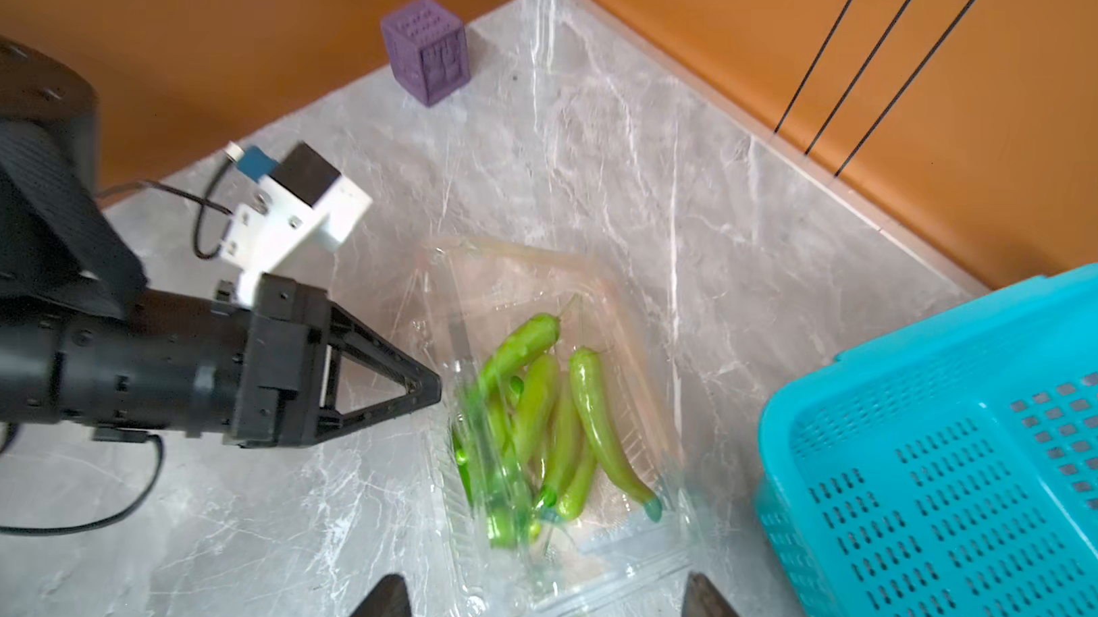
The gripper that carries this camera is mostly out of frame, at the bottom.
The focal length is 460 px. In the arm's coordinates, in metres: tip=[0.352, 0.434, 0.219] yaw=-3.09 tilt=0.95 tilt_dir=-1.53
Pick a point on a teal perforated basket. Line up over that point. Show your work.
Teal perforated basket: at (960, 506)
Spot straight below the gripper: (536, 600)
Error right in the image ~ 0.278 m
Error up in the image ~ 0.054 m
Image right, in the arm's axes = (cos(yaw), sin(yaw)) = (cos(-3.09), sin(-3.09)) = (-0.999, -0.052)
Image up, in the arm's axes = (-sin(yaw), cos(yaw)) = (0.052, -0.999)
Move = error right * image right + error up * image up = 0.278 * (-0.999, -0.052) + 0.054 * (0.052, -0.999) = (-0.275, -0.068) m
Target = tip + move = (0.352, 0.434) + (-0.275, -0.068) = (0.077, 0.366) m
Distance to move = sqrt((-0.275)**2 + (-0.068)**2) = 0.283 m
Already lined up (within 0.02 m)? 0.283 >= 0.02, so no
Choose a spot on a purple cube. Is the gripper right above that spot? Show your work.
Purple cube: at (431, 50)
Spot straight below the gripper: (536, 600)
Error right in the image ~ -0.104 m
Error up in the image ~ 0.408 m
Image right, in the arm's axes = (cos(yaw), sin(yaw)) = (cos(-3.09), sin(-3.09)) = (-0.999, -0.052)
Image up, in the arm's axes = (-sin(yaw), cos(yaw)) = (0.052, -0.999)
Move = error right * image right + error up * image up = -0.104 * (-0.999, -0.052) + 0.408 * (0.052, -0.999) = (0.125, -0.402) m
Target = tip + move = (0.352, 0.434) + (0.125, -0.402) = (0.477, 0.032) m
Distance to move = sqrt(0.125**2 + (-0.402)**2) = 0.421 m
Lined up (within 0.02 m)? 0.421 >= 0.02, so no
